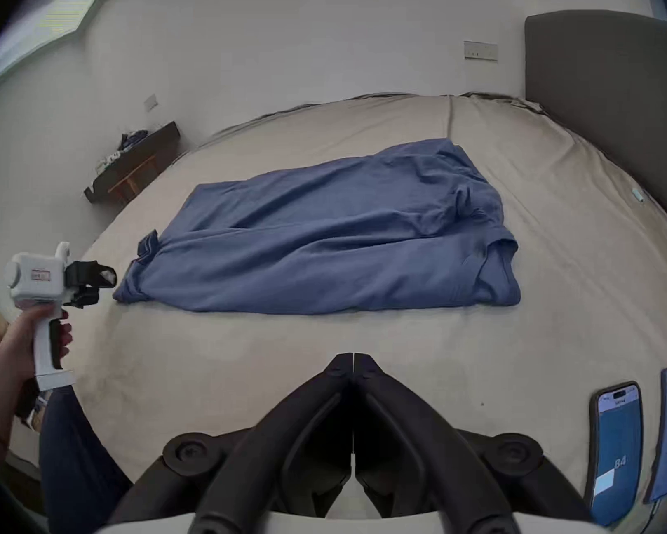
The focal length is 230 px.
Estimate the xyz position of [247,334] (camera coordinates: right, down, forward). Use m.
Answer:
(-0.091, 0.071, 0.234)

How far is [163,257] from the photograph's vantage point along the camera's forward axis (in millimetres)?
358

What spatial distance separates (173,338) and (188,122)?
5.694 feet

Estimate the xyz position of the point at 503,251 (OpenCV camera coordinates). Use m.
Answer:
(0.179, -0.015, 0.204)

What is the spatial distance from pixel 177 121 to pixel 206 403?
1.92 metres

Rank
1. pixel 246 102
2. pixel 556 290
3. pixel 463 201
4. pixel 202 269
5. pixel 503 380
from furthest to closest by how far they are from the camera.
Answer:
pixel 246 102 > pixel 202 269 > pixel 463 201 > pixel 556 290 > pixel 503 380

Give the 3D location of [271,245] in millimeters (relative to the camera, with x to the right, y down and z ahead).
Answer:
(-77, -26, 285)

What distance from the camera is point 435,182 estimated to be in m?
0.31

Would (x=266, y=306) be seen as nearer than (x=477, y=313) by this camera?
No

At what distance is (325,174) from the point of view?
0.40 metres

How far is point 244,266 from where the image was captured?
28.6 cm

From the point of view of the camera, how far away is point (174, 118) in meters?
1.25

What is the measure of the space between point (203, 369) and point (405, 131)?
64.0 cm

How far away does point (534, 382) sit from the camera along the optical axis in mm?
131

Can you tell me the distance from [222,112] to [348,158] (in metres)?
1.34

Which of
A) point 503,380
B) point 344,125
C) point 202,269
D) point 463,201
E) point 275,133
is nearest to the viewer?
point 503,380

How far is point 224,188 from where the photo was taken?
492 mm

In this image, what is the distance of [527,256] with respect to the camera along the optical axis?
0.21 meters

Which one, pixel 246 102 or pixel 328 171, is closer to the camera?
pixel 328 171

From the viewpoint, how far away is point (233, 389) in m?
0.20

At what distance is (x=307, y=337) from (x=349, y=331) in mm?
41

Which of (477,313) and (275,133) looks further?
(275,133)

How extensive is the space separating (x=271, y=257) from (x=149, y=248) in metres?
0.31
